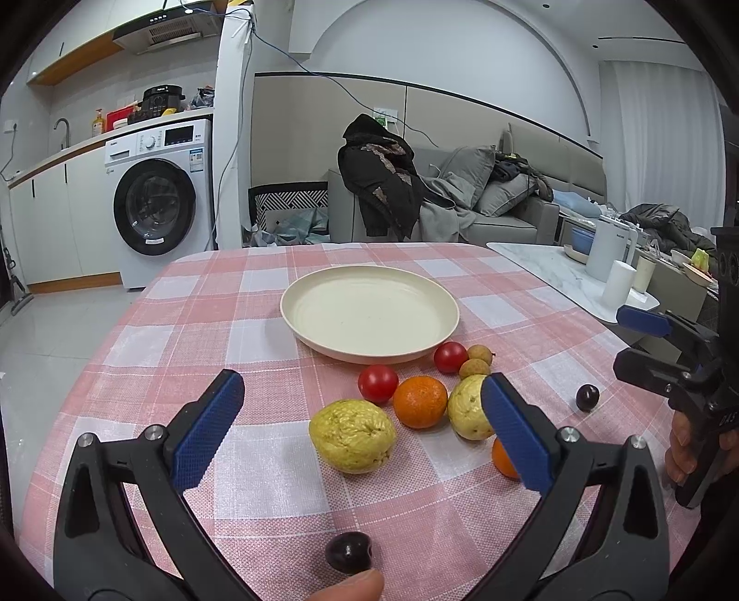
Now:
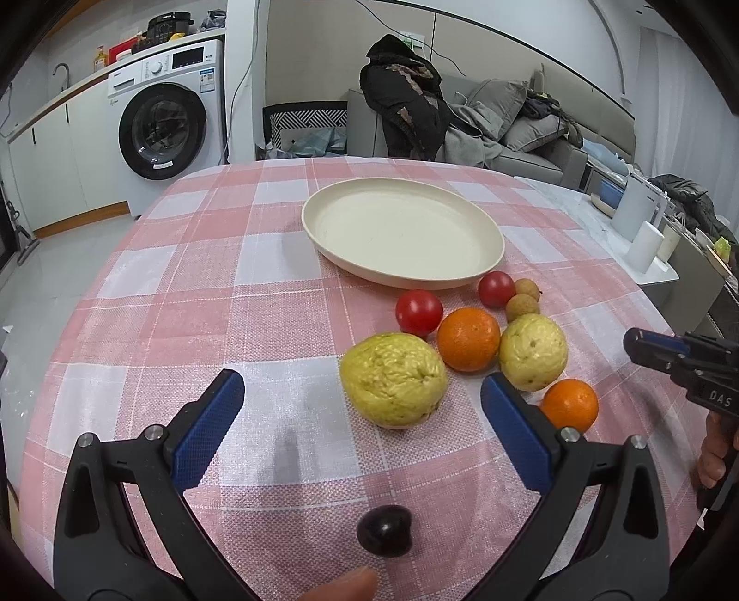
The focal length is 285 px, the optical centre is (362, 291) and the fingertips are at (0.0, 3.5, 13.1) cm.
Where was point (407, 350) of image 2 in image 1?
[358, 411]
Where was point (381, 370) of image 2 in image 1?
[337, 426]
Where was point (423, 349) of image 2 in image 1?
[371, 410]
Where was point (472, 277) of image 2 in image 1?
[428, 349]
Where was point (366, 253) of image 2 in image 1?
[336, 336]
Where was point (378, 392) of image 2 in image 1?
[336, 443]
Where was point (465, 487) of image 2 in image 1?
[422, 521]
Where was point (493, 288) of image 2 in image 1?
[446, 357]
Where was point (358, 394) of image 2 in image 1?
[322, 445]
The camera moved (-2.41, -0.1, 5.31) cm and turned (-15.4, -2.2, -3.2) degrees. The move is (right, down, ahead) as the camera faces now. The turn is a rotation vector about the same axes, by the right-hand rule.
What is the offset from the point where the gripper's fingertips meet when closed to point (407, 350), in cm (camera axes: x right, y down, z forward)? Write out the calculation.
In image 1: (358, 411)
Lens distortion: small
Without the rotation = (358, 411) rotated by (15.4, 2.2, 3.2) degrees = (365, 328)
Shift in x = 365 - 407 = -42 px
Pixels from centre = 365 - 362 = 3 px
Depth = (focal length · move right - pixels from centre · move ahead) / shift = (285 · (-2.41) - 3 · 5.31) / (-42) = (-686.85 - 15.93) / (-42) = -702.78 / (-42) = 16.7 cm
Right of the camera ≈ 2.7 cm
Down from the camera ≈ 3.6 cm
Offset = (right, down, depth) - fingertips = (2.7, 3.6, 16.7) - (0.0, 3.5, 13.1) = (2.7, 0.1, 3.6) cm
Would closing now pinch that exact spot? no
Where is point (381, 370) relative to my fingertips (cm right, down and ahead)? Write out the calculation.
In image 1: (337, 426)
Lens distortion: too large to triangulate
Depth ≈ 15.9 cm
Right of the camera = (x - centre x) · depth / focal length = (381 - 362) · 15.9 / 285 = 1.1 cm
Down from the camera = (y - centre y) · depth / focal length = (370 - 291) · 15.9 / 285 = 4.4 cm
Offset = (right, down, depth) - fingertips = (1.1, 4.4, 15.9) - (0.0, 3.5, 13.1) = (1.1, 0.9, 2.8) cm
Would closing now pinch that exact spot? no
